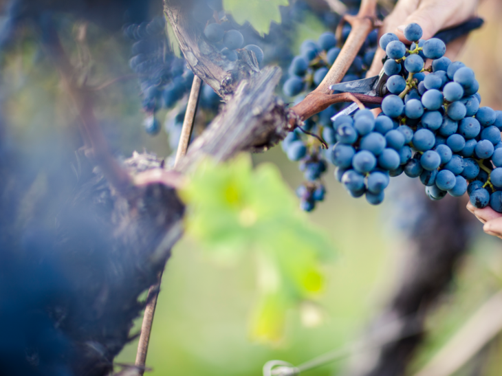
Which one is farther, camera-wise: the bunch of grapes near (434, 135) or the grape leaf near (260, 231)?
the bunch of grapes
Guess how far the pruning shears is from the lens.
14.1 inches
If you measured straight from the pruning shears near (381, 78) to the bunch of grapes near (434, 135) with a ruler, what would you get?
2.4 inches
